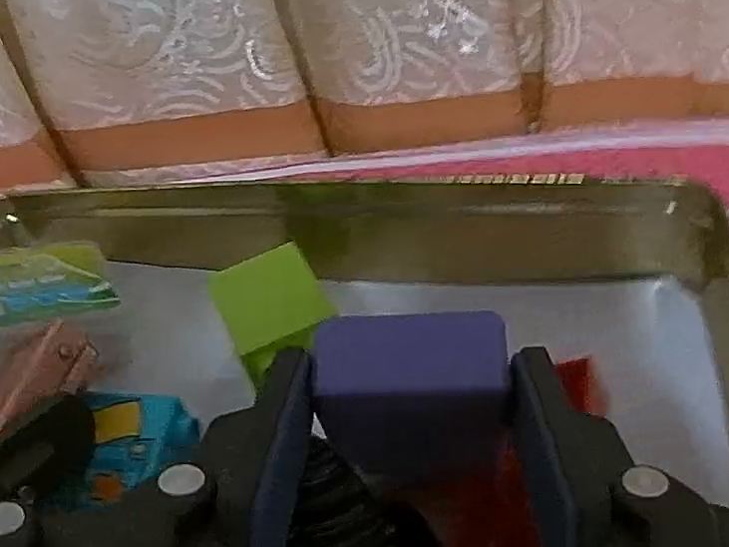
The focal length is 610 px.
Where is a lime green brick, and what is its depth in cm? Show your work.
Location: (270, 307)
Endpoints: (229, 337), (319, 284)
Apparent size = sqrt((319 - 229)^2 + (337 - 284)^2) = 104 px
Real size: about 3.1 cm
Depth = focal length * real size / apparent size = 610 * 3.1 / 104 = 18.2 cm
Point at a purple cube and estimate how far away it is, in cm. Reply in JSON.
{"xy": [412, 367], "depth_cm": 11.4}
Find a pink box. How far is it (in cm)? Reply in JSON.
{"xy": [31, 377], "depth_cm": 14.0}
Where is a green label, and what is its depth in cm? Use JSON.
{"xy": [21, 297], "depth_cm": 17.9}
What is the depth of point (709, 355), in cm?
17.1
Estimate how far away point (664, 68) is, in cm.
28.6
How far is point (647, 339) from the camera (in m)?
0.183
